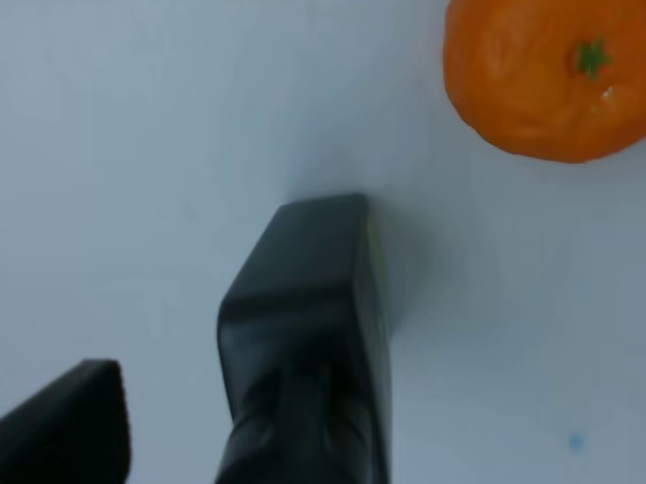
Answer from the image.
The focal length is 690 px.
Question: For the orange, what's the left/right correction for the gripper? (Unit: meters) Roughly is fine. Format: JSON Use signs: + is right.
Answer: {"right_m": 0.05}

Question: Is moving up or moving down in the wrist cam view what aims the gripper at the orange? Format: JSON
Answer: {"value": "up"}

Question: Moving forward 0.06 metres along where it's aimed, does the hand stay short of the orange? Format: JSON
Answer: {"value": true}

